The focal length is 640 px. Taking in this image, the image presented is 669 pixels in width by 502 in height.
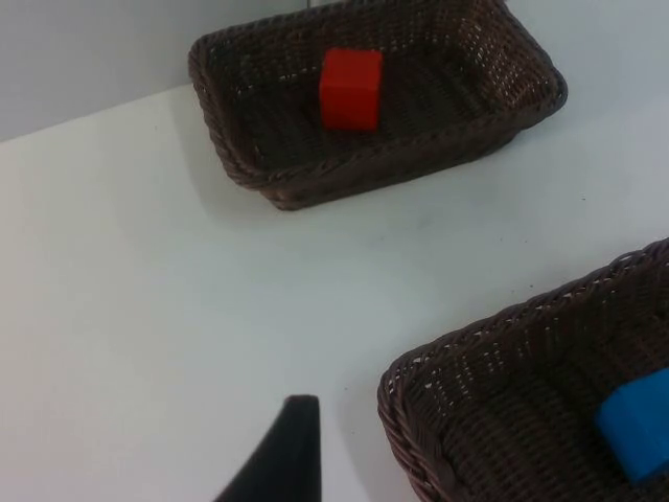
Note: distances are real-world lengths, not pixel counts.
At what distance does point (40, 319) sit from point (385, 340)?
267 mm

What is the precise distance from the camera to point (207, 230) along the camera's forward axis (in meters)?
0.547

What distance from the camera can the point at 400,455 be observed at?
37.8cm

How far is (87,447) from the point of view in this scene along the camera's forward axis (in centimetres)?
44.4

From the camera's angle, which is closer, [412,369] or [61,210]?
[412,369]

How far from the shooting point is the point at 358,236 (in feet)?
1.770

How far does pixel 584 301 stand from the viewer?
435 mm

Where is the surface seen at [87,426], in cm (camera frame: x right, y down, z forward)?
(-17.6, 11.4, 45.3)

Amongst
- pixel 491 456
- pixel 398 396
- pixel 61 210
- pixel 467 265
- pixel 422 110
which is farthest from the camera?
pixel 422 110

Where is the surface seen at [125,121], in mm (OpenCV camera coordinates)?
(-205, -136, 620)

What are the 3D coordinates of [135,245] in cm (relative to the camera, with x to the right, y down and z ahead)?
(-17.0, -1.5, 53.9)

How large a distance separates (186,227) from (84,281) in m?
0.092

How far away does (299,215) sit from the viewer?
0.553m

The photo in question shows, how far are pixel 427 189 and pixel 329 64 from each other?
13.7 cm

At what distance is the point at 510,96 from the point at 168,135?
31.9cm

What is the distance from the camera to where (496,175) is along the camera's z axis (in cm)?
57.5

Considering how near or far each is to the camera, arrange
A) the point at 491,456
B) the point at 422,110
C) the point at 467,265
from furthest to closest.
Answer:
the point at 422,110, the point at 467,265, the point at 491,456

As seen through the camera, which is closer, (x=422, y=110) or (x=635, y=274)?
(x=635, y=274)

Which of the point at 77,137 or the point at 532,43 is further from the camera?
the point at 77,137

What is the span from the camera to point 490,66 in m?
0.605

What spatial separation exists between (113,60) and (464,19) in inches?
13.08

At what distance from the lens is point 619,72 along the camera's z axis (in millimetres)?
647

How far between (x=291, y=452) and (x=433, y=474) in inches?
11.57
